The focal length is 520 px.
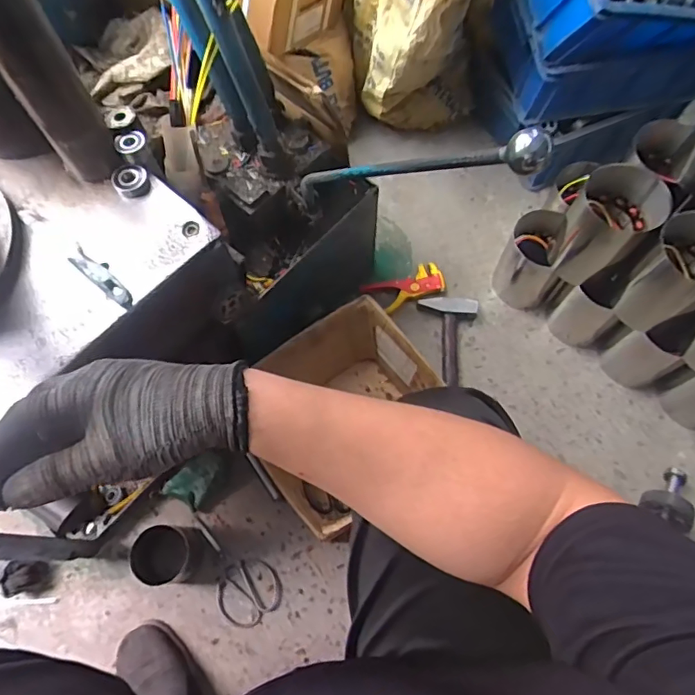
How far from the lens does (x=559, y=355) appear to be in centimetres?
102.4

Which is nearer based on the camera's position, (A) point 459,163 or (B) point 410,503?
(B) point 410,503

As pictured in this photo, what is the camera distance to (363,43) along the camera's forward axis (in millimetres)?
1081

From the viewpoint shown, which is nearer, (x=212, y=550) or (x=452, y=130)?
(x=212, y=550)

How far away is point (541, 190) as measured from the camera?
3.699 ft

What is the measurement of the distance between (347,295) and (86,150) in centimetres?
52.7

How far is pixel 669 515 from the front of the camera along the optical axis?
2.814ft

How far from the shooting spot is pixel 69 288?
569mm

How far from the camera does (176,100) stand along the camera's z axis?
0.65 metres

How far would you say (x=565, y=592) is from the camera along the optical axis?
30.2 centimetres

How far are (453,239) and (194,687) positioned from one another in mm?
946

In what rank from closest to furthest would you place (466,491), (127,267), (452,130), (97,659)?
(466,491), (127,267), (97,659), (452,130)

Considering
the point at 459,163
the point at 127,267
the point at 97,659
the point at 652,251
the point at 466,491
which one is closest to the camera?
the point at 466,491

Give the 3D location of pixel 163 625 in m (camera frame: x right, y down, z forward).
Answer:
(-0.299, 0.452, 0.843)

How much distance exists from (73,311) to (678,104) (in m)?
1.26

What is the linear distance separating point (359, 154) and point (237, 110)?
27.30 inches

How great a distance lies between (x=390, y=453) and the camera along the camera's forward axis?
346 mm

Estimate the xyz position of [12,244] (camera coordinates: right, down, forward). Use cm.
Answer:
(-37.3, -11.4, 57.6)

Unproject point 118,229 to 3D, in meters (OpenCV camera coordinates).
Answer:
(-0.265, -0.136, 0.597)

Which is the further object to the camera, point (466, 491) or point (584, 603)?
point (466, 491)

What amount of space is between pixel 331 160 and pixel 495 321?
0.47 meters

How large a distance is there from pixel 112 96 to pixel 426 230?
25.09 inches

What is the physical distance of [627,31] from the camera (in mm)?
874
